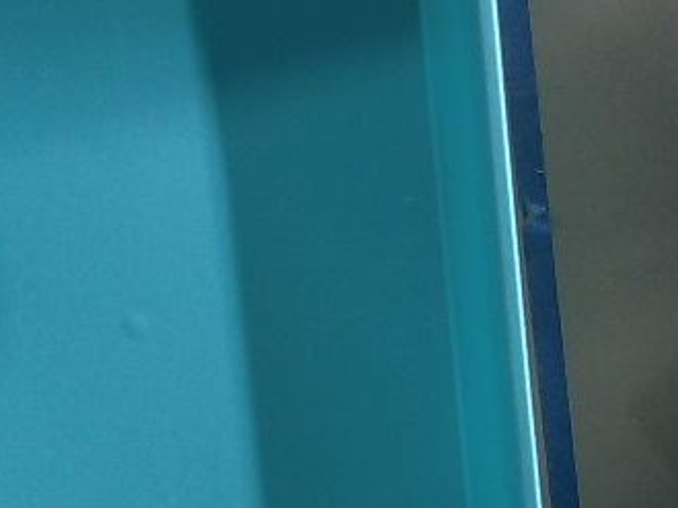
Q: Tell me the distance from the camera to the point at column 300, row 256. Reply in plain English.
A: Roughly 33.4 cm from the viewpoint.
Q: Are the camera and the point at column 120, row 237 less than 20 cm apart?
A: no
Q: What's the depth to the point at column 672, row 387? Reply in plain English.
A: Its depth is about 33.2 cm.
